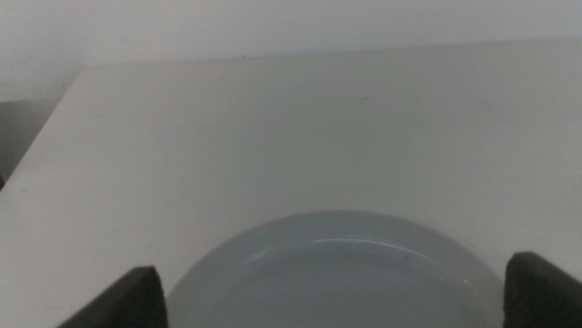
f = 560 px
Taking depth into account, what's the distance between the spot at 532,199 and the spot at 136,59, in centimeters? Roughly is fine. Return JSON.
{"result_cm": 44}

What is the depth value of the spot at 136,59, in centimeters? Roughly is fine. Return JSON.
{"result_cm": 62}

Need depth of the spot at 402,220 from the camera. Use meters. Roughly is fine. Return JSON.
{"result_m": 0.34}

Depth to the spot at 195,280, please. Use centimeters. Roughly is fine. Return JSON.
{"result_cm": 32}

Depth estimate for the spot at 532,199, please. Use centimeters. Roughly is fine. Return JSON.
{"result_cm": 38}

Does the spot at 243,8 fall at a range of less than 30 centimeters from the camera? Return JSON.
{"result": false}

